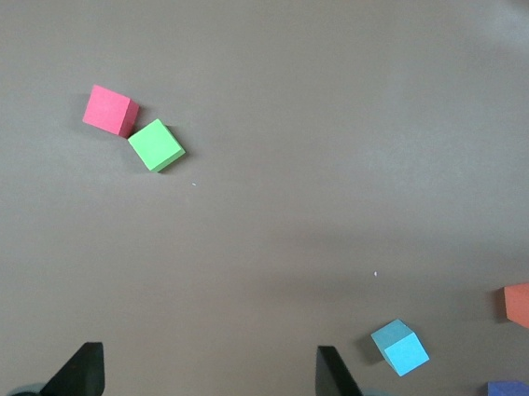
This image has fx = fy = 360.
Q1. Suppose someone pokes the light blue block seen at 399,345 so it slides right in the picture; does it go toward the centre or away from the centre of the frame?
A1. Away from the centre.

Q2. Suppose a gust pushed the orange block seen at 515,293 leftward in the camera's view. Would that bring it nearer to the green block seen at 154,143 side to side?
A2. Yes.

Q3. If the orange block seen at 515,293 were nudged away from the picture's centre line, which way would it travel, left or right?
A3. Right.

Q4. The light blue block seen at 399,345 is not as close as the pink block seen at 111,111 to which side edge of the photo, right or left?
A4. Left.

